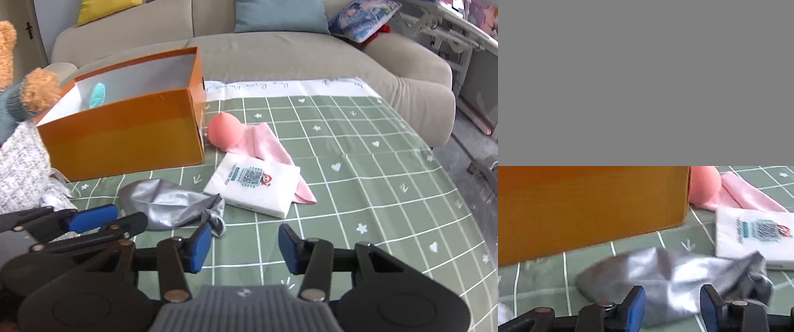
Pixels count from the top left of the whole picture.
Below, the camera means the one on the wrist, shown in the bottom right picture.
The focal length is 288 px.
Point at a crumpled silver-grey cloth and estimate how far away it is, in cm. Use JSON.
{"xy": [671, 278], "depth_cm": 19.9}
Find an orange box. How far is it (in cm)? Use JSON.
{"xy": [571, 181], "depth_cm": 21.1}
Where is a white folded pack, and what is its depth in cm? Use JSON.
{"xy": [765, 236], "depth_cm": 25.3}
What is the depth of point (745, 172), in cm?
38.3
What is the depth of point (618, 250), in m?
0.258
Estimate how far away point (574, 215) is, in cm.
23.1
